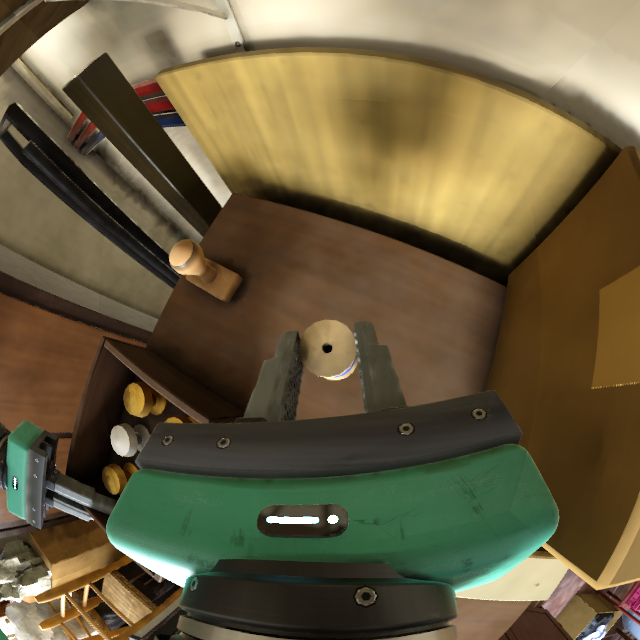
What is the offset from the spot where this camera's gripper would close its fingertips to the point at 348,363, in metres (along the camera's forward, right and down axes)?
(-0.016, 0.010, 0.011)

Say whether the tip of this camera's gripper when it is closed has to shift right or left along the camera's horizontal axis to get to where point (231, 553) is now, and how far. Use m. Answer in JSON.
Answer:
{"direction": "left", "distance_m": 0.023}

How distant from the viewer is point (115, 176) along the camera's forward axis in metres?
0.74

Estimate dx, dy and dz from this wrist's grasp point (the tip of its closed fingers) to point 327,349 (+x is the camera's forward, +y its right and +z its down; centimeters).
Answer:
(-0.6, -0.1, 0.4)

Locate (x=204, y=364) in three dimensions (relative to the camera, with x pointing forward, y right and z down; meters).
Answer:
(0.267, -0.117, 0.045)

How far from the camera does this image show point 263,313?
270 mm

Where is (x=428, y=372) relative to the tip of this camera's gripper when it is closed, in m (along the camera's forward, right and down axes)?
(0.067, 0.090, 0.034)

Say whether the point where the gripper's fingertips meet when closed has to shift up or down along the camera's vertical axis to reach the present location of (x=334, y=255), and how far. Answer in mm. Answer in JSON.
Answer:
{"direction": "up", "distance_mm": 76}

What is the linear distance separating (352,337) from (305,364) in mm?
29

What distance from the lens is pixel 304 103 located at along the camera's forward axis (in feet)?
0.59

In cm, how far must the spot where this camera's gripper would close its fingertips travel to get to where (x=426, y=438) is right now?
10.6

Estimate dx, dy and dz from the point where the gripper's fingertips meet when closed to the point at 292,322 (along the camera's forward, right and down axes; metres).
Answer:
(0.099, -0.031, -0.010)

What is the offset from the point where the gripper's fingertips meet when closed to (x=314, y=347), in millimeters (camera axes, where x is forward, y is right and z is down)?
(-11, -8, 3)

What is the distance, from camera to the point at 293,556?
40 millimetres

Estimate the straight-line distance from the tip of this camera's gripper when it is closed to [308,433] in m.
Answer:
0.10

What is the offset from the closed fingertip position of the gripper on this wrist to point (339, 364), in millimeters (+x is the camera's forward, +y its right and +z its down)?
(-15, 5, 12)

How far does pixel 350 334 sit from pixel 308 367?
2.9 cm

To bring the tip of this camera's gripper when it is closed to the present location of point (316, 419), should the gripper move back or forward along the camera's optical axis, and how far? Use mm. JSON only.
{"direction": "back", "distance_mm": 88}

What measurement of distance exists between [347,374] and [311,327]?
4.8 cm

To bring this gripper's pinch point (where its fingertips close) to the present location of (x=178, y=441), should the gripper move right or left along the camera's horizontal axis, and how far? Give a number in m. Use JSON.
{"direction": "left", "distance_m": 0.048}
